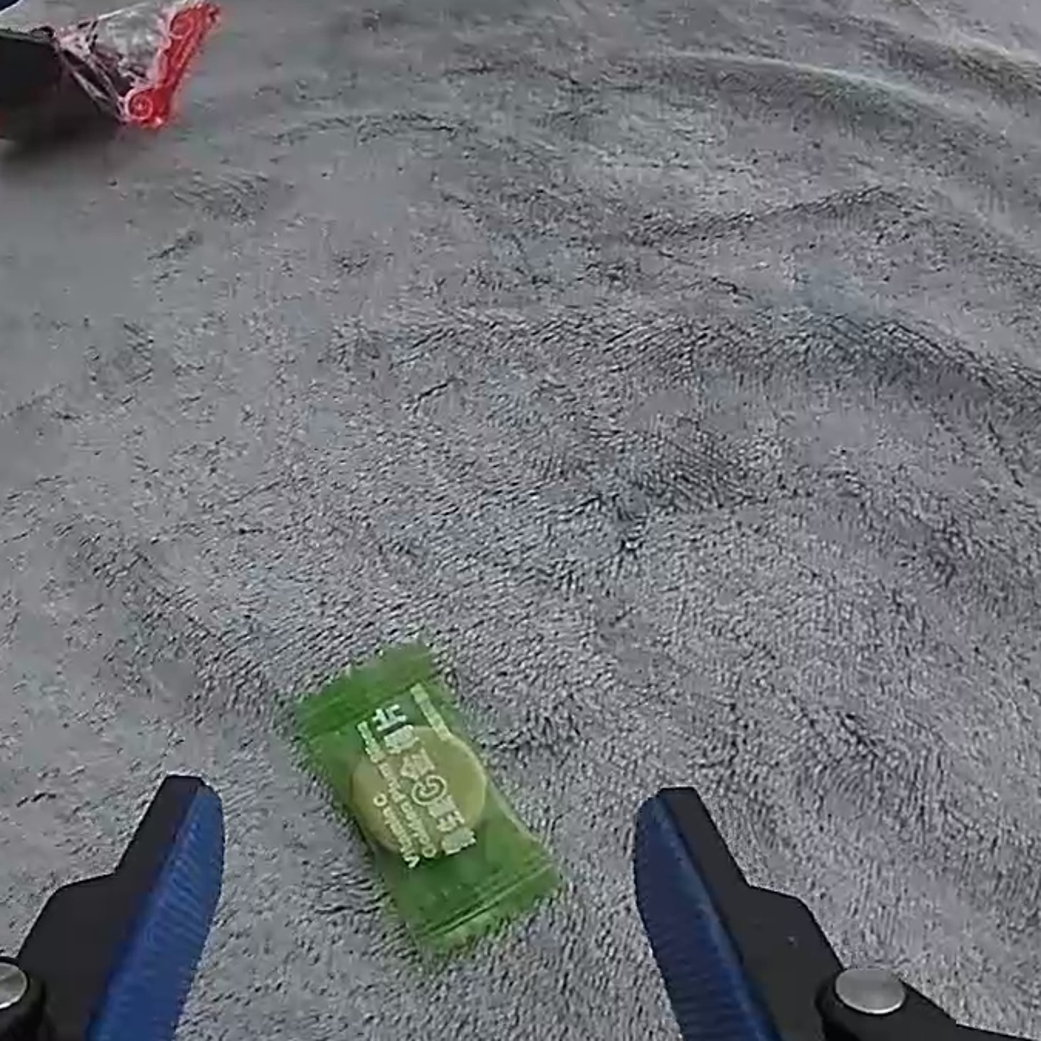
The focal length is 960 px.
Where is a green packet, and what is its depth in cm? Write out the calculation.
Pixel: (383, 733)
Edge pixels: (347, 671), (497, 926)
Size in pixels = sqrt((497 - 347)^2 + (926 - 671)^2) = 296 px
True size ≈ 4.8 cm
Depth = focal length * true size / size in pixels = 960 * 4.8 / 296 = 15.6 cm
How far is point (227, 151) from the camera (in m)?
0.22
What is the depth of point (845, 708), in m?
0.14
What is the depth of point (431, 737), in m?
0.15
